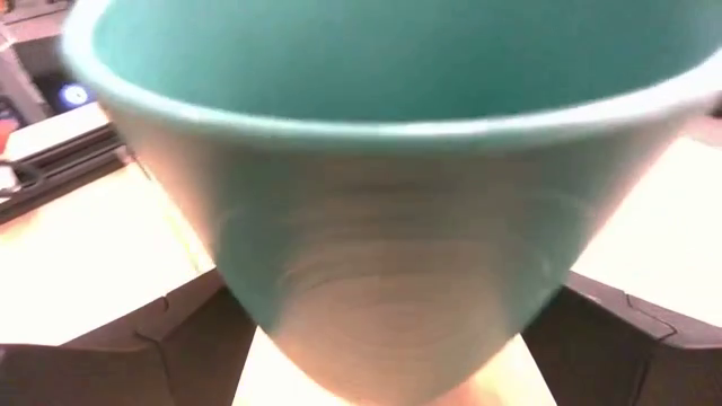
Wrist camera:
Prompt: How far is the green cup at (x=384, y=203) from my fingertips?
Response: Around 67 millimetres

